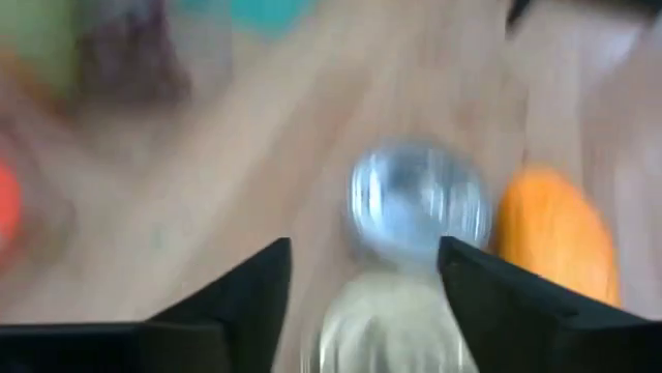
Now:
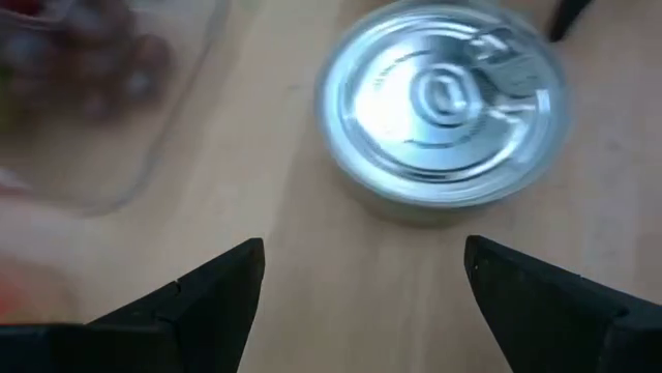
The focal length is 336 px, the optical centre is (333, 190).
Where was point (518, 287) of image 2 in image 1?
on the gripper
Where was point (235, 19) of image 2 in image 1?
[232, 84]
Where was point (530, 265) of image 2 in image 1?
on the gripper
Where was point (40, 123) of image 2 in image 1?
[77, 112]
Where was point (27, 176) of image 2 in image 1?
[56, 142]
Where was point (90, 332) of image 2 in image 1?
on the gripper
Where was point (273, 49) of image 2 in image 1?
[251, 107]
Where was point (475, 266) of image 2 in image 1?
on the gripper
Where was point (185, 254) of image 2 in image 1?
[159, 211]
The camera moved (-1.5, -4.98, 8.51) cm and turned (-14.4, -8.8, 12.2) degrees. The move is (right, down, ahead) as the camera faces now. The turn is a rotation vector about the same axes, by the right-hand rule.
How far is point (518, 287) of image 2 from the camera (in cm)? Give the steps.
Same point in image 1: it moves with the camera, so can't triangulate
Depth ≈ 7.9 cm
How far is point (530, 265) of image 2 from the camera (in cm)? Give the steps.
Same point in image 1: it moves with the camera, so can't triangulate
Depth ≈ 8.0 cm
